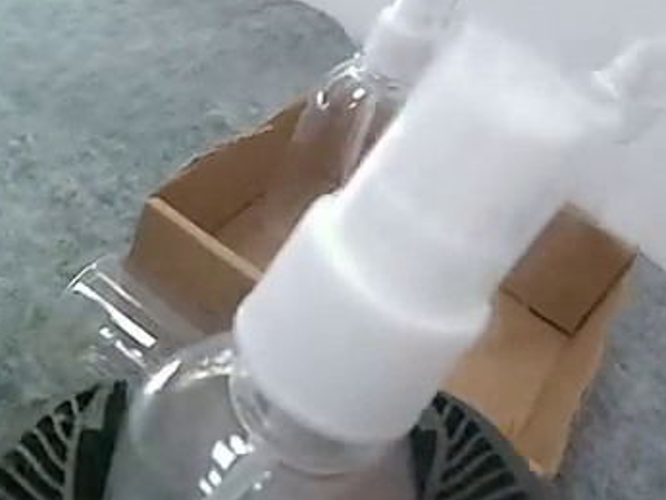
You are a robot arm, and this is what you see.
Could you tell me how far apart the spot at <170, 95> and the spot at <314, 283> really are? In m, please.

Approximately 0.370 metres

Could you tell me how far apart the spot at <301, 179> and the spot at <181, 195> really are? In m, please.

Approximately 0.056 metres

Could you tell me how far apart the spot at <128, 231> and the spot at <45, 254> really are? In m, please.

Approximately 0.038 metres

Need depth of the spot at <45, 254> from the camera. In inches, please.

Approximately 12.9 inches

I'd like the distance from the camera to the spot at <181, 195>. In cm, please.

Approximately 31.6 centimetres

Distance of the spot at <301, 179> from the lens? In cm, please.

Approximately 35.2 centimetres

